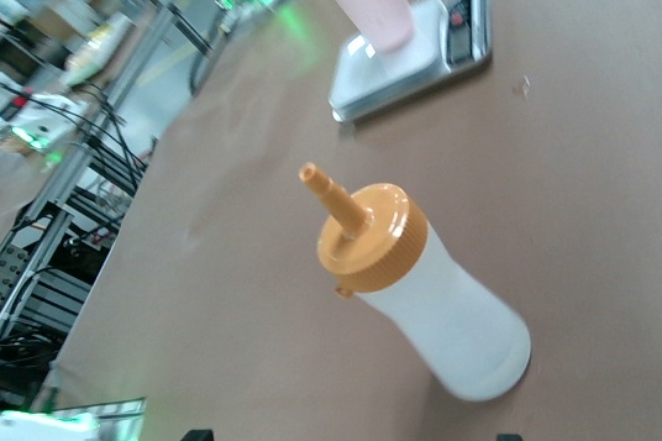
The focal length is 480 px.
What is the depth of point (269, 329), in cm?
47.3
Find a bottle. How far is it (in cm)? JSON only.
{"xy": [385, 255], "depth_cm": 20.9}
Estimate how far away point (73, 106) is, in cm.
147.6
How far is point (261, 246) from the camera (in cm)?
55.9
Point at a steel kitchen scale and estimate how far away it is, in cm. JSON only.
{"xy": [450, 45], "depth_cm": 53.0}
